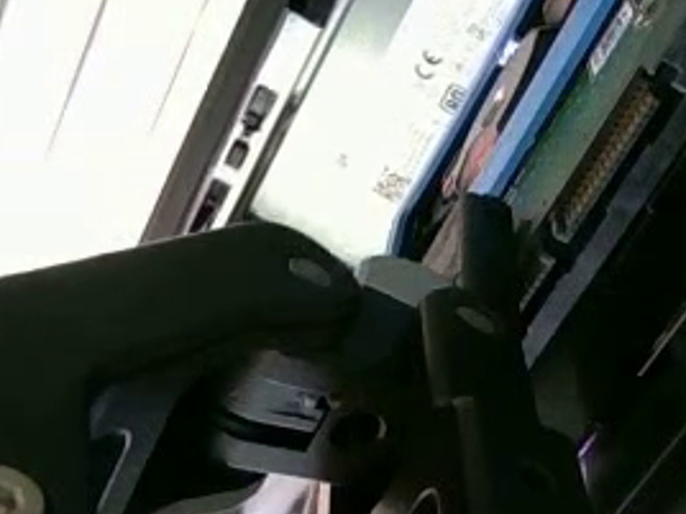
Tell me the distance between the camera and point (1,505). Round it.
Answer:
Looks like 7 centimeters.
Which is nearest the camera out of point (669,318) and point (295,303)?
Answer:
That would be point (295,303).
Which is the more distant of point (308,228) and point (369,410)?
Answer:
Point (308,228), I'd say.
Could you work out the distance between point (308,228) and point (669,318)? Round it.
Answer:
Straight line: 21 centimeters.
Ranking point (103,290) and point (500,315) by distance from the camera, which comes out farther?
Answer:
Point (500,315) is farther.
